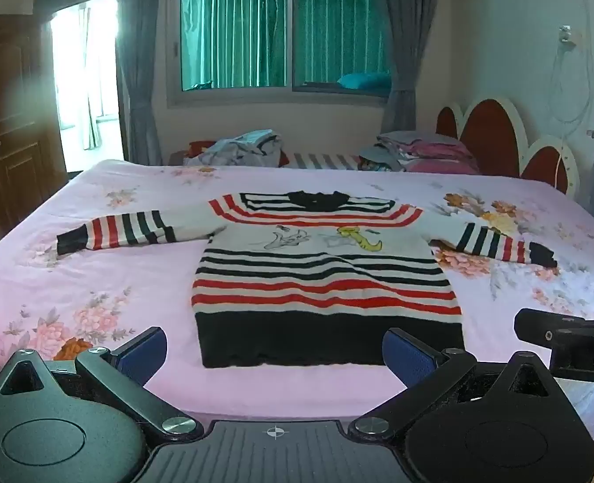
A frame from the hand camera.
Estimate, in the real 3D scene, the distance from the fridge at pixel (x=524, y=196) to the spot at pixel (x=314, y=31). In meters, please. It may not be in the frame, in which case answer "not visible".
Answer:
not visible
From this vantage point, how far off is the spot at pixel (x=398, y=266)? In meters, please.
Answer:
0.57 m
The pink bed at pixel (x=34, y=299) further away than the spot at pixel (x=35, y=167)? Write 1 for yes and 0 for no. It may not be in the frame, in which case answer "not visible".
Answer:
0
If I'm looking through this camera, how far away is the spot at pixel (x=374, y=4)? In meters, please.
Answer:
2.04 m
